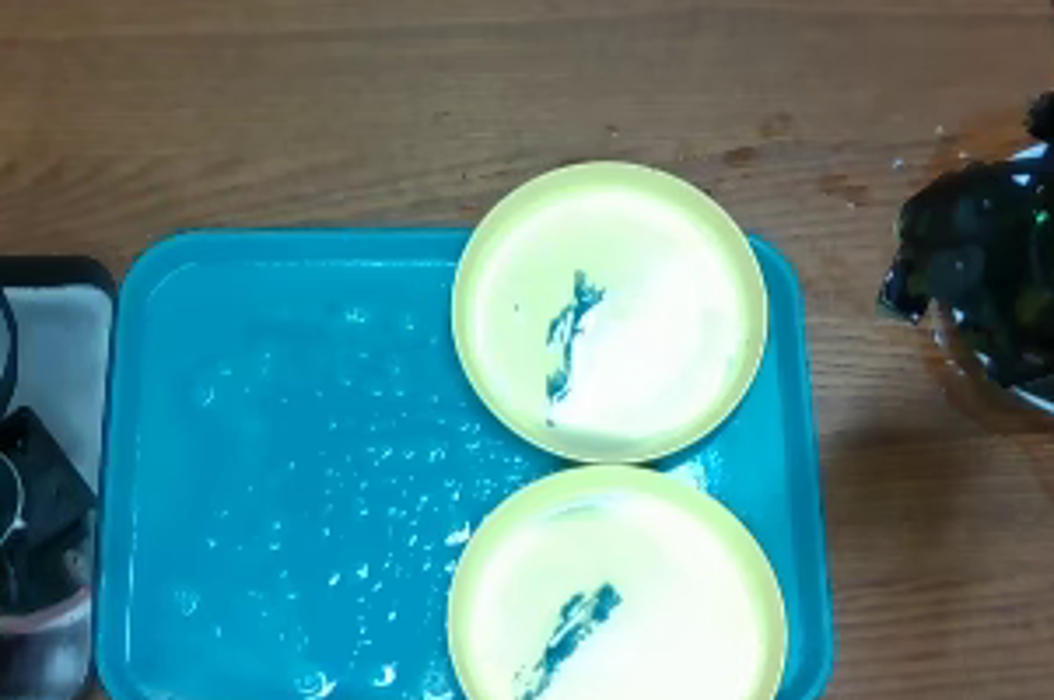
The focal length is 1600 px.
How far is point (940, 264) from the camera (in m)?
0.676
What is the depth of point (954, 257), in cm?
67.8
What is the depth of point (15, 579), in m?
0.800
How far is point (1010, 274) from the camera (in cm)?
65.9
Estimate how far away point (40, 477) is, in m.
0.798
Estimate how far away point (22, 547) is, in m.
0.787
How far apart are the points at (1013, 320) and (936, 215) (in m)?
0.062
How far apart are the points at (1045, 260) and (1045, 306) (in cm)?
2.3
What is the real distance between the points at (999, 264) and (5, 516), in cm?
46.0
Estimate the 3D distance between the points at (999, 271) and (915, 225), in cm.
4.8
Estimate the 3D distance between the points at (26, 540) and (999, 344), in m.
0.462
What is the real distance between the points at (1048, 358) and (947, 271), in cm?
5.7
